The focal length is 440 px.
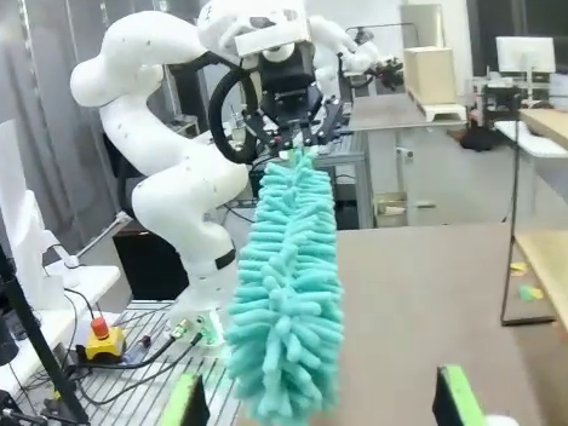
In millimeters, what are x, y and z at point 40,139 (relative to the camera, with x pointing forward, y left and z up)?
(3260, 2050, 649)

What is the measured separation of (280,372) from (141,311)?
97.5cm

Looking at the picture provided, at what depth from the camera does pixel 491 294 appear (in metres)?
0.71

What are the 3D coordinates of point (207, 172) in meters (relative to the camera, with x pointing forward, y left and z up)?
(0.832, 0.147, 0.079)

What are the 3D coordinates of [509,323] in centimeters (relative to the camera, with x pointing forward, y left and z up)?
(62.3, -36.4, -17.4)

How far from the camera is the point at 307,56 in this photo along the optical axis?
535 millimetres

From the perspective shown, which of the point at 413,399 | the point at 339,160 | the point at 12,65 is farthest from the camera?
the point at 12,65

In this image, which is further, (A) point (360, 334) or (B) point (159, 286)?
(B) point (159, 286)

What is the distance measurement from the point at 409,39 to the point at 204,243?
512.0cm

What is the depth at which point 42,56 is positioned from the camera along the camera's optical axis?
3.19m

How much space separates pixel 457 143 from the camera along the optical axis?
4796 millimetres

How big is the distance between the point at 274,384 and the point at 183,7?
585.5cm

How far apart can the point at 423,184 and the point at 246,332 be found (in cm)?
372.7

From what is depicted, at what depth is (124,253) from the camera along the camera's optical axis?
251.5cm

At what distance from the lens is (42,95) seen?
325.0 cm

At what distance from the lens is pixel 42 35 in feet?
10.36

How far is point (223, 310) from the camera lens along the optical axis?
2.931 ft

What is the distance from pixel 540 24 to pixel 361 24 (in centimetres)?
265.1

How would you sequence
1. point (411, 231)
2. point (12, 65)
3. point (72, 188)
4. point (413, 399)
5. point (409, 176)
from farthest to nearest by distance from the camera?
1. point (72, 188)
2. point (12, 65)
3. point (409, 176)
4. point (411, 231)
5. point (413, 399)

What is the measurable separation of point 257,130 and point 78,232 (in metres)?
3.73

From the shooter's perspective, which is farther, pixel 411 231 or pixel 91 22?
pixel 91 22

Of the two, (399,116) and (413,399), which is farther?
(399,116)

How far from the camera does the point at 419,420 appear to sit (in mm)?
489
